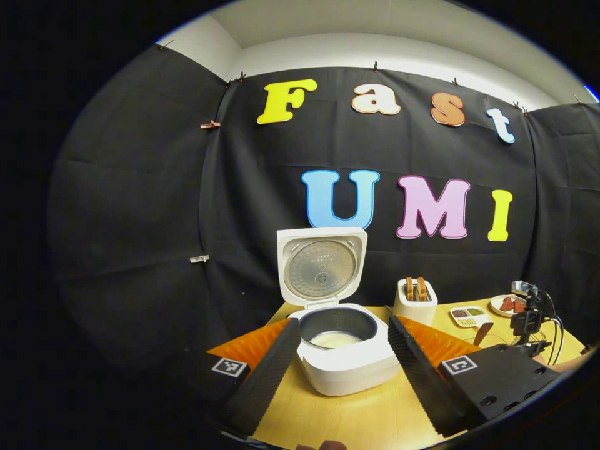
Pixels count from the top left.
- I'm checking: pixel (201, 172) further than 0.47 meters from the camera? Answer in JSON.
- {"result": true}
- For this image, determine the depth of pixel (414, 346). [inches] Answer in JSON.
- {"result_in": 3.1}
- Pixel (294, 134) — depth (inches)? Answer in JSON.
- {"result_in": 32.7}
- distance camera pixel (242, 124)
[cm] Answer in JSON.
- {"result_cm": 88.7}
